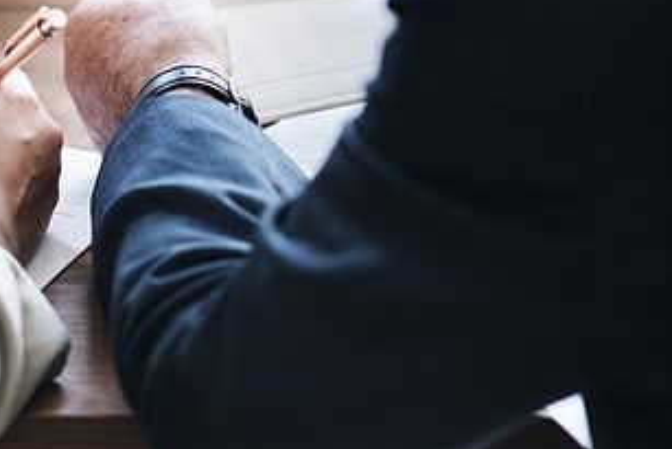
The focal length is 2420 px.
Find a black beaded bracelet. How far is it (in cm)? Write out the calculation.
Pixel: (198, 82)
Endpoints: (149, 79), (248, 99)
Apparent span = √((248 − 149)² + (99 − 79)²) = 101 px
Real span ≈ 5.5 cm
Depth = focal length × real span / apparent span = 2420 × 5.5 / 101 = 131.8 cm
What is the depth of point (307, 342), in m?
1.135
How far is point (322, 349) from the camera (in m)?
1.132
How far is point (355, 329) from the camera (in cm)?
112.4
